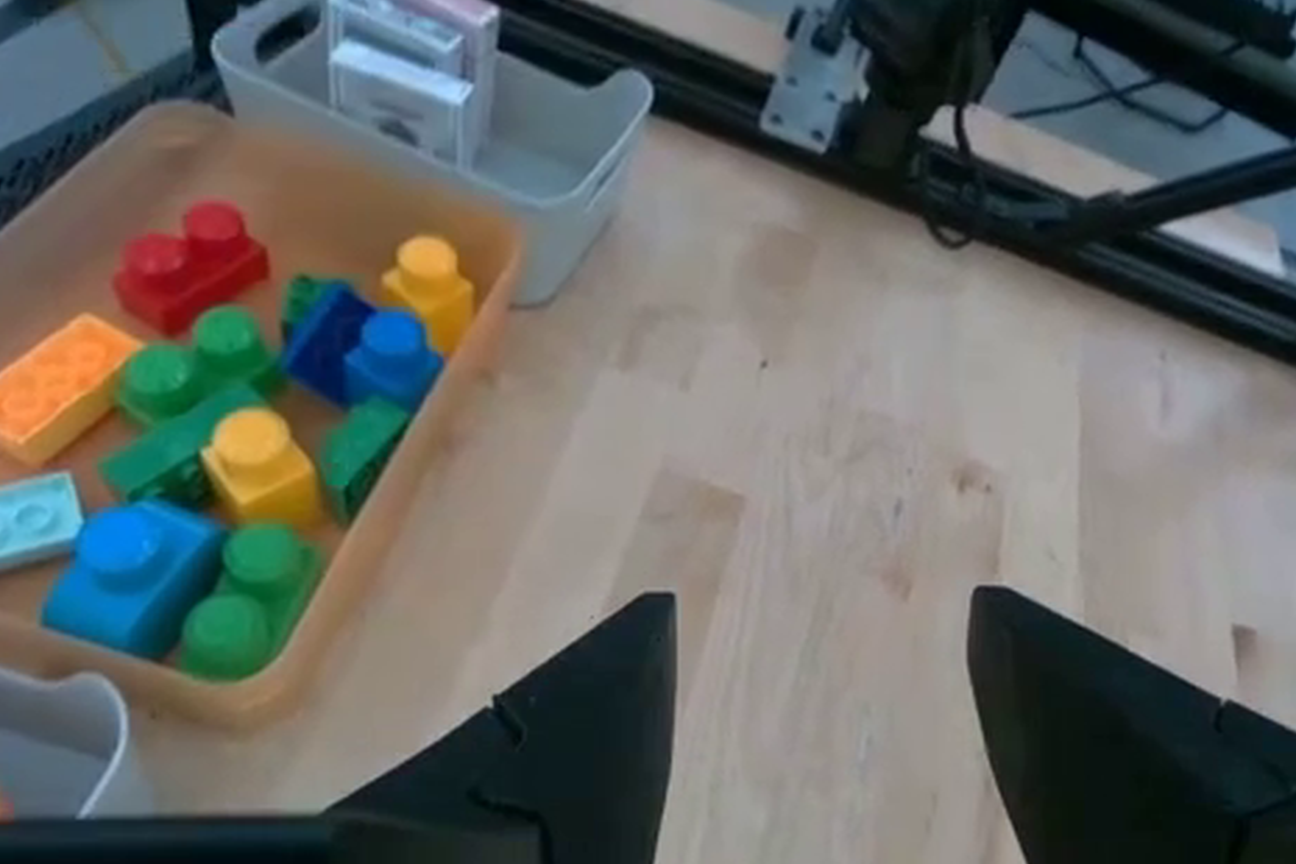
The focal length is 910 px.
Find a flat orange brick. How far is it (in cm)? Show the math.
Location: (48, 386)
Endpoints: (28, 350), (88, 430)
Size in pixels = √((88 − 28)² + (430 − 350)²) = 100 px
Physical size ≈ 4.2 cm
Depth = focal length × physical size ÷ size in pixels = 910 × 4.2 ÷ 100 = 38.2 cm
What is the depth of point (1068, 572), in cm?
48.8
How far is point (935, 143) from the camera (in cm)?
65.8
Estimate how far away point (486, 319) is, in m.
0.410
